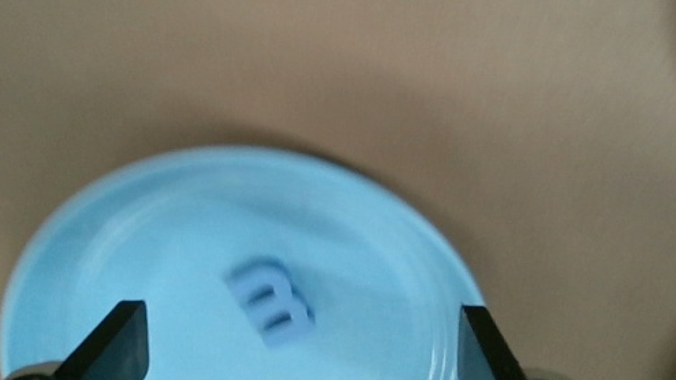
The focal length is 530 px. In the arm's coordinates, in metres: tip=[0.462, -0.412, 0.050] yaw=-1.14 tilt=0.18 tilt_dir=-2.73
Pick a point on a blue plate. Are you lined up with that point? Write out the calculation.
Blue plate: pixel (303, 295)
Spot straight below the gripper: (311, 255)
Gap right in the image ≈ -0.004 m
Gap up in the image ≈ -0.018 m
Image right, in the arm's axes = (cos(yaw), sin(yaw)) = (cos(-1.14), sin(-1.14)) = (0.418, -0.909)
Image up, in the arm's axes = (-sin(yaw), cos(yaw)) = (0.909, 0.418)
Move = gap right × image right + gap up × image up = -0.004 × (0.418, -0.909) + (-0.018) × (0.909, 0.418) = (-0.018, -0.004) m
Goal = tip + move = (0.462, -0.412) + (-0.018, -0.004) = (0.444, -0.416) m
Distance to move = √((-0.018)² + (-0.004)²) = 0.018 m
Lined up (within 0.02 m)? 0.018 < 0.02, so yes
